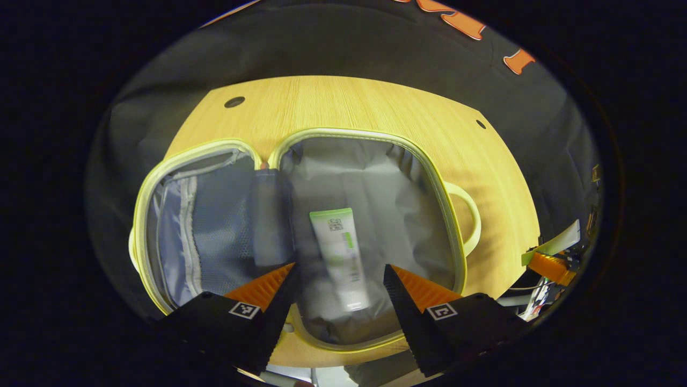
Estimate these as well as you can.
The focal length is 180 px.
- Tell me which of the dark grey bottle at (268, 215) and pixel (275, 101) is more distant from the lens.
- Pixel (275, 101)
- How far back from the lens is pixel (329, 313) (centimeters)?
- About 18.0 cm
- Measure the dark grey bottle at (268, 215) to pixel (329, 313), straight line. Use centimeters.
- About 16.7 cm
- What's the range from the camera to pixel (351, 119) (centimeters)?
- About 35.8 cm
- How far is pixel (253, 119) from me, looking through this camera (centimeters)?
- About 31.6 cm
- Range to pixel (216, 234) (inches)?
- About 6.9 in
